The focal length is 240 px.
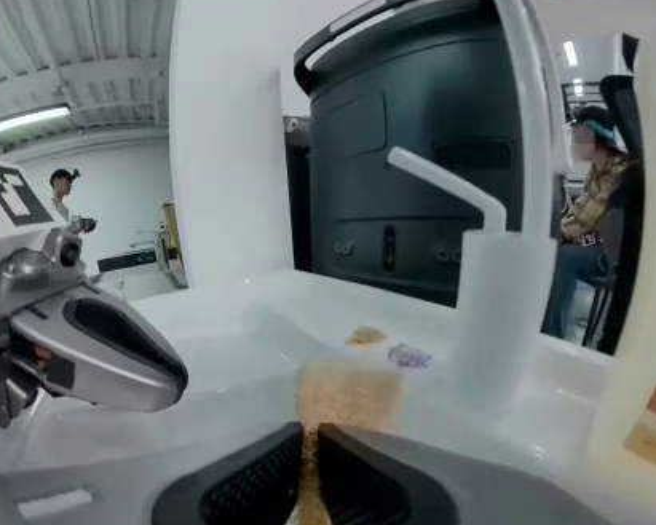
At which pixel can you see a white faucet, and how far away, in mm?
(511, 278), 114 mm

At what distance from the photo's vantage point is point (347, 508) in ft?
0.210

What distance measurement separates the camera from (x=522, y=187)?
0.313m

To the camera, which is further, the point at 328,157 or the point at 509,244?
the point at 328,157

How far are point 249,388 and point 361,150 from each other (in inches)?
18.23

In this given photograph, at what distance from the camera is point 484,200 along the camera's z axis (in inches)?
5.32

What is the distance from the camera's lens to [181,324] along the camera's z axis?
335 millimetres

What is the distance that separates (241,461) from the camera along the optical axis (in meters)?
0.056

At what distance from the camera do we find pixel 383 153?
17.35 inches

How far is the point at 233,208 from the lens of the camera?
478 millimetres

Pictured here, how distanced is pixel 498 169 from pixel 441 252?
161 millimetres

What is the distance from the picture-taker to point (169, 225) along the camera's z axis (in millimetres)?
1325

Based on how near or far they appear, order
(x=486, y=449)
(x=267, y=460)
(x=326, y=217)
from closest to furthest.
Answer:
(x=267, y=460), (x=486, y=449), (x=326, y=217)

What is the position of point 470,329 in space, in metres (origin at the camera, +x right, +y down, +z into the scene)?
(0.092, 0.041, 0.139)

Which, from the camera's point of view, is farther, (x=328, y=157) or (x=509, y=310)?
(x=328, y=157)

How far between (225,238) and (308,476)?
0.461 m

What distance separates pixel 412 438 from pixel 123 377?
0.646 feet

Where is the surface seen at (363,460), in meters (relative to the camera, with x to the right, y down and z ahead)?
(0.012, 0.064, 0.062)
